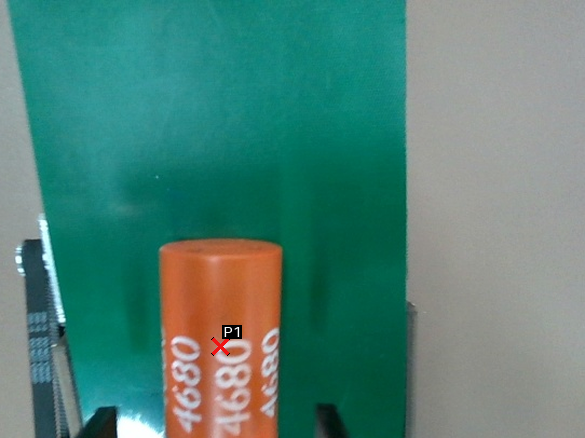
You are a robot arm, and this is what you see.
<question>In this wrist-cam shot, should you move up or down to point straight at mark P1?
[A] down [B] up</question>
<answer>B</answer>
